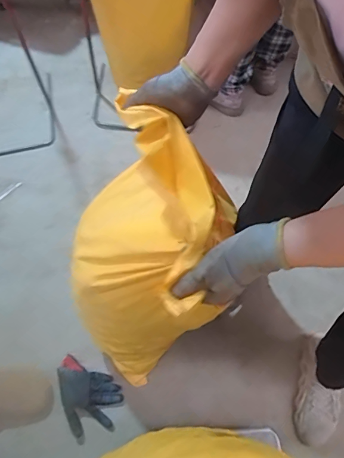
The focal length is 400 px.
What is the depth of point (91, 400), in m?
0.921
